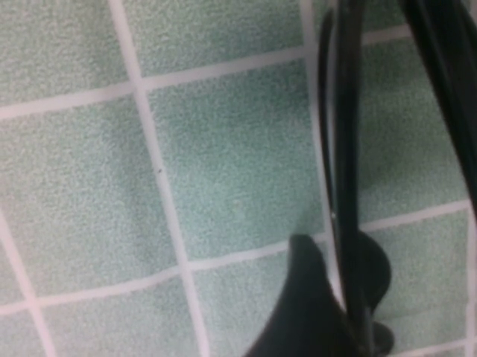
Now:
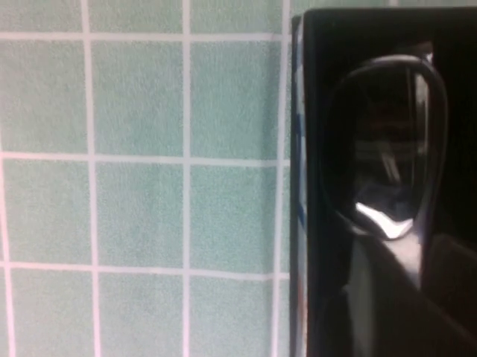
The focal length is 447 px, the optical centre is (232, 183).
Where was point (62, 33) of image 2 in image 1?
out of view
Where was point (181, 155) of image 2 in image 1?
out of view
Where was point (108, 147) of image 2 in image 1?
out of view
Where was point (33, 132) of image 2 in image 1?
out of view
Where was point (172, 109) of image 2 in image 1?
out of view
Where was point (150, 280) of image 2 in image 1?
out of view
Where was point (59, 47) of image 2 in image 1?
out of view
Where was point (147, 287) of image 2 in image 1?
out of view
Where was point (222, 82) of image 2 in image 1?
out of view
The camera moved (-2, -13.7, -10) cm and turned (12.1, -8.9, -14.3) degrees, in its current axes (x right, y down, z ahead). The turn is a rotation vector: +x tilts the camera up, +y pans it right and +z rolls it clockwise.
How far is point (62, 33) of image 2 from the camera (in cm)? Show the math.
In image 1: out of view, so can't triangulate
Depth ≈ 18.3 cm
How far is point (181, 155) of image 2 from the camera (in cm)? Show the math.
In image 1: out of view, so can't triangulate
Depth ≈ 18.6 cm
